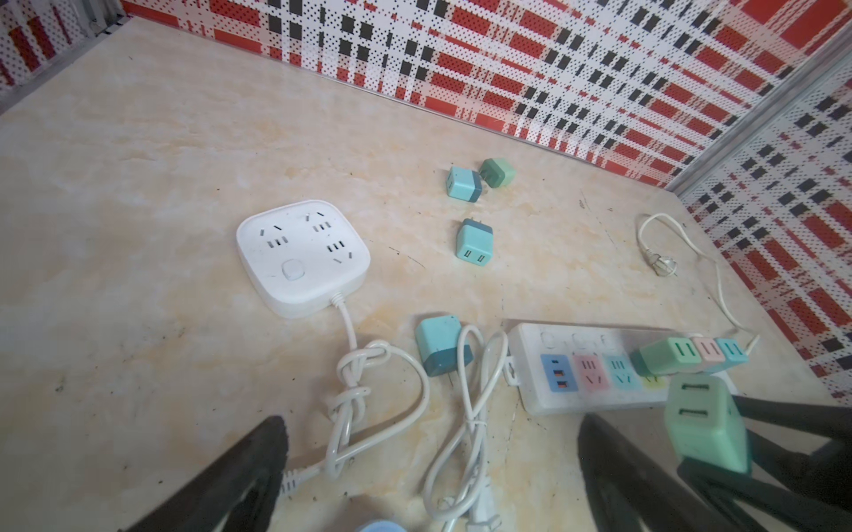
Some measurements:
Input: For this image, determine the depth of the teal plug at (x=436, y=335). In centimeters, please. No need to be exact. Digits only.
Output: 27
Input: I need the approach-axis distance from the fingertips to the mint green plug at (x=705, y=425). In centimeters, please. No need to be exact. Digits only.
Output: 4
Input: Is the white power strip at (x=575, y=373) located at the right of the gripper, in this picture? Return a boolean.
Output: True
Input: Is the tool tip left of the mint green plug at (x=705, y=425)? Return a boolean.
Output: True
Input: Along the approach axis only, how far from the fingertips to the white power strip at (x=575, y=373) in centimeters? No need to be exact. Digits only.
Output: 16
